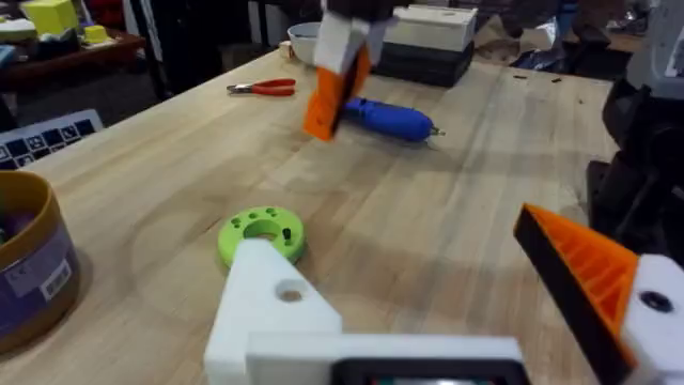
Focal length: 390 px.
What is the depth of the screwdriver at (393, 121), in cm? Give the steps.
Physical span ~ 4.5 cm
Opposite edges: (390, 135), (398, 106)
Span in the image = sqrt((398 - 390)**2 + (135 - 106)**2) = 30 px
Distance from the camera = focal length * physical span / span in the image = 390 * 4.5 / 30 = 58.5 cm
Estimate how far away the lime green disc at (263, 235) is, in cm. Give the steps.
Physical span ~ 8.8 cm
Opposite edges: (218, 238), (304, 233)
Span in the image = sqrt((304 - 218)**2 + (238 - 233)**2) = 86 px
Distance from the camera = focal length * physical span / span in the image = 390 * 8.8 / 86 = 39.9 cm
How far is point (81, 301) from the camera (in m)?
0.357
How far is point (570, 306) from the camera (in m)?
0.155
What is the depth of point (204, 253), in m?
0.404
